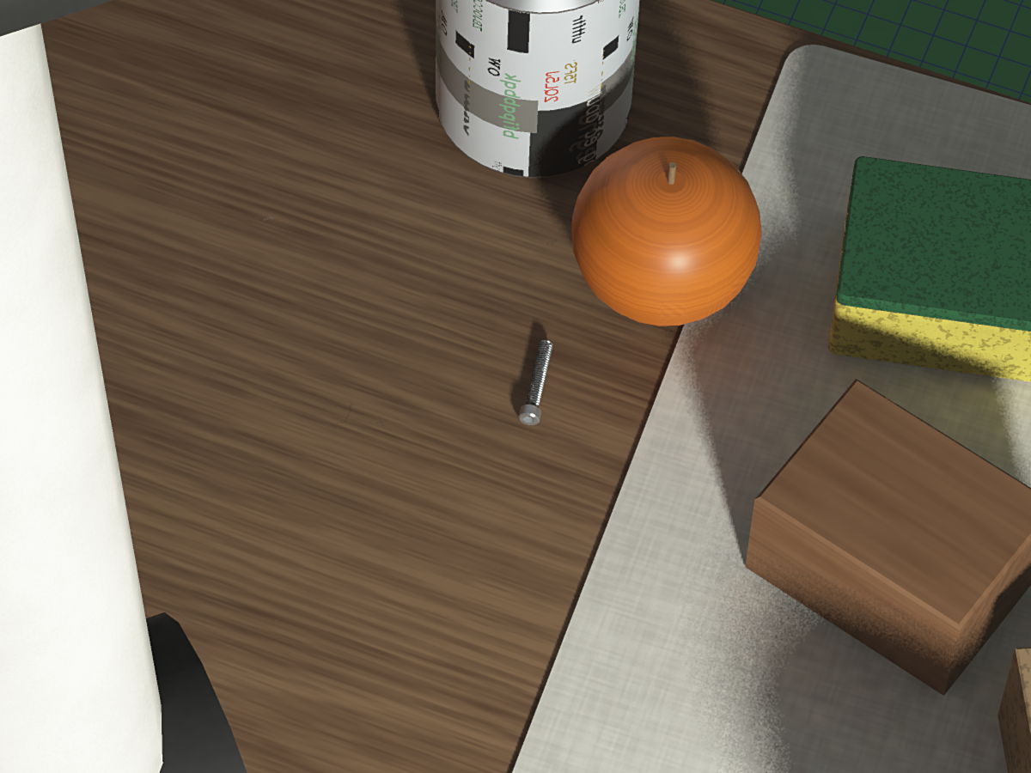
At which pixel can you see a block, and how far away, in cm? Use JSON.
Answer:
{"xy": [895, 536], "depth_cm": 141.1}

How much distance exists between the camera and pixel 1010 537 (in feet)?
4.630

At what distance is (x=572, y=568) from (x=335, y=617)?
86mm

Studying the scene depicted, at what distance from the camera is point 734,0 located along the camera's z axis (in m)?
2.754

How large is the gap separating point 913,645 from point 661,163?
0.643 feet

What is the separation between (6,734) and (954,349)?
0.515 meters

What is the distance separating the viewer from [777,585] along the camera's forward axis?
145.3 cm

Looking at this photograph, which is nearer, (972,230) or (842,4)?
(972,230)

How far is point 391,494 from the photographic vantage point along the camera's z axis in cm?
147.5

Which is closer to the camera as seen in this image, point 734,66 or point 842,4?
point 734,66

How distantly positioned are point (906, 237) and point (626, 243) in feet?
0.339

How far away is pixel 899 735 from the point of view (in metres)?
1.426

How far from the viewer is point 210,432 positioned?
1487 millimetres

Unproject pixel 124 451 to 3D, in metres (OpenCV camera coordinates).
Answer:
(-0.140, 0.023, 1.482)

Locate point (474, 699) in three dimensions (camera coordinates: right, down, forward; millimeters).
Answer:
(-14, 108, 1432)

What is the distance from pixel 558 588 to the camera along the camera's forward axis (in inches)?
57.33

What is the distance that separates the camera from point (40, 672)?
3.491ft
